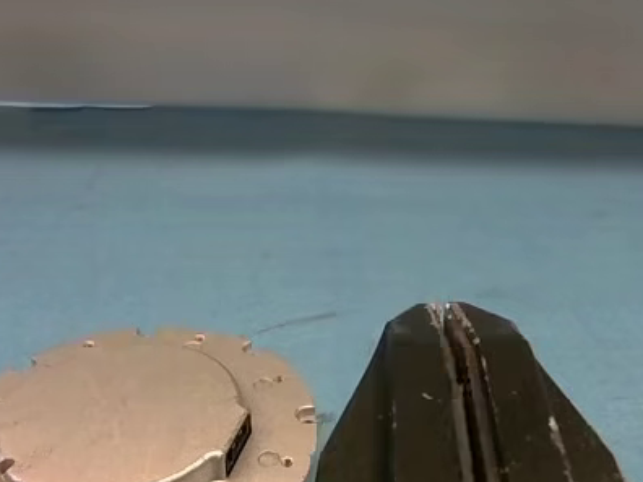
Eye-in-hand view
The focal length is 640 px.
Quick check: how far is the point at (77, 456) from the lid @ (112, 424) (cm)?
approximately 1.1 centimetres
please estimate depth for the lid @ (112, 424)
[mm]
approximately 152 millimetres
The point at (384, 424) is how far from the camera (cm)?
approximately 6.9 centimetres
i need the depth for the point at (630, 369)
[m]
approximately 0.257 metres
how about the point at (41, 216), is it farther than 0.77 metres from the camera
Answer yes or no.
no
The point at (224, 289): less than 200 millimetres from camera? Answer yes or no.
no
